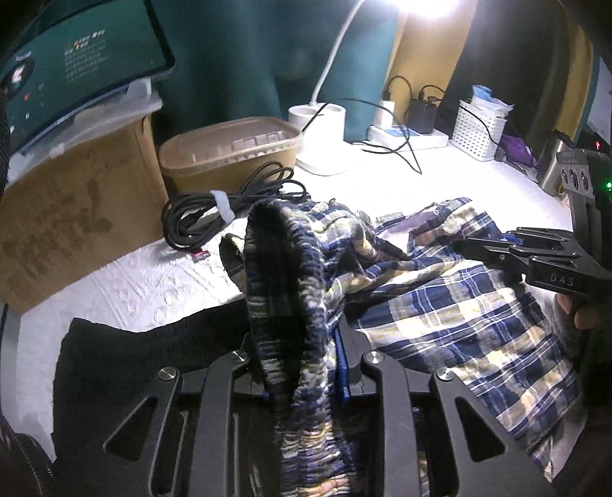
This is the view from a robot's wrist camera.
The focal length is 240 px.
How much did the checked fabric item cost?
I can't tell its price from the photo.
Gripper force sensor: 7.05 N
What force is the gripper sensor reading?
The gripper force sensor reads 7.05 N.
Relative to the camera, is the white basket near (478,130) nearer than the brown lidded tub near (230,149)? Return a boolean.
False
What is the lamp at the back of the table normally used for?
It is normally used to light up the area around it.
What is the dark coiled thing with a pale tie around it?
It is a bundled cable.
